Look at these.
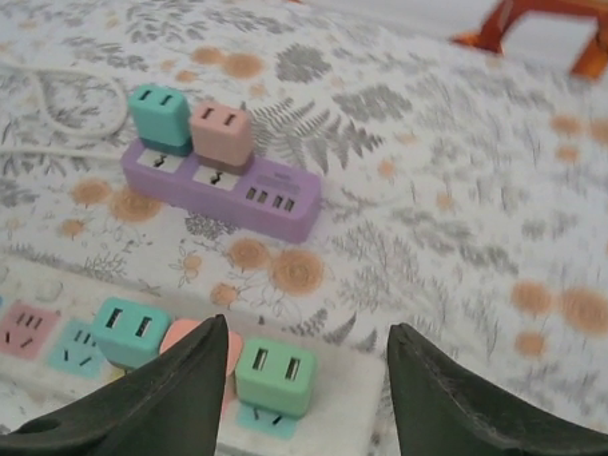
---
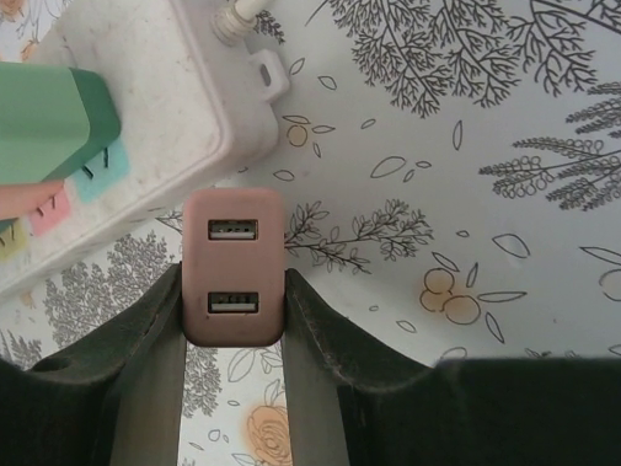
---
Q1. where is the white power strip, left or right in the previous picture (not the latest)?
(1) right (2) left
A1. 2

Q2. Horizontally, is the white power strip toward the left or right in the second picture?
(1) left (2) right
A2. 1

